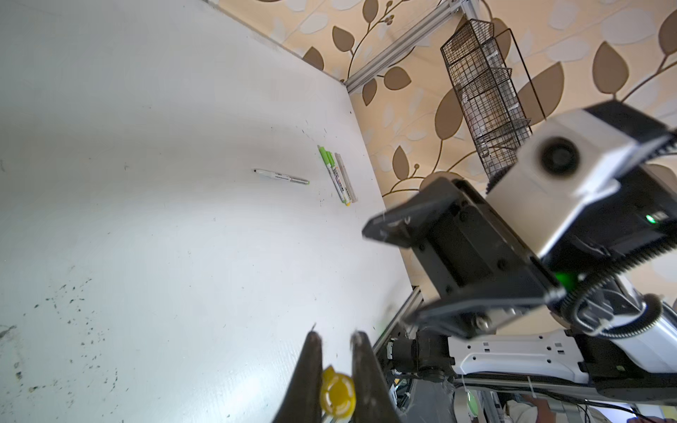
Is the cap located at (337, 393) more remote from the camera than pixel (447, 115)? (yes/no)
No
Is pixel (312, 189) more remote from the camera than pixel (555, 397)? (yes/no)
No
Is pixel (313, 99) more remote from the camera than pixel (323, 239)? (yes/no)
Yes
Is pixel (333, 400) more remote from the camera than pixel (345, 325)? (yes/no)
No
